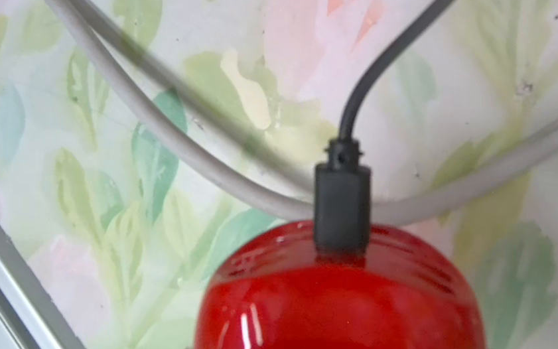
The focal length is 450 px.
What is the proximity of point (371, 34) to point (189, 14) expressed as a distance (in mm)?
69

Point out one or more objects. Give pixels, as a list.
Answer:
- black cable [440, 6]
- grey cord [124, 89]

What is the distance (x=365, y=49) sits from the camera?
0.140m

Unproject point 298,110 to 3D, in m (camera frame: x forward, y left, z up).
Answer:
(0.153, -0.008, 0.021)

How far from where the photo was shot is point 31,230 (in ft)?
0.693

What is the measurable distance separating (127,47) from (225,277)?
0.403ft

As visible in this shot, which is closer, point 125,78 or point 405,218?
point 405,218

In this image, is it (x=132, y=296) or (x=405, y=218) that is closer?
(x=405, y=218)

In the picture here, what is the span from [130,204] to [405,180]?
109 mm

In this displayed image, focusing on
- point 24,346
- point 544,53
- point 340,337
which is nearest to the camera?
point 340,337

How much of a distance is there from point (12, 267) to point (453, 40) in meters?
0.204

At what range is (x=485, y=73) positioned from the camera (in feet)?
0.416

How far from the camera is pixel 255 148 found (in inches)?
6.38

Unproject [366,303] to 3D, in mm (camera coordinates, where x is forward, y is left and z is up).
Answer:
(73, -15, -19)

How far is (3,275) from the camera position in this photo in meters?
0.220

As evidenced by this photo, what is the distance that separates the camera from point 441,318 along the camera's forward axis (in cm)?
7.3

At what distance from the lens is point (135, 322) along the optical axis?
0.640 feet

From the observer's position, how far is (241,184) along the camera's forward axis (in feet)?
0.512
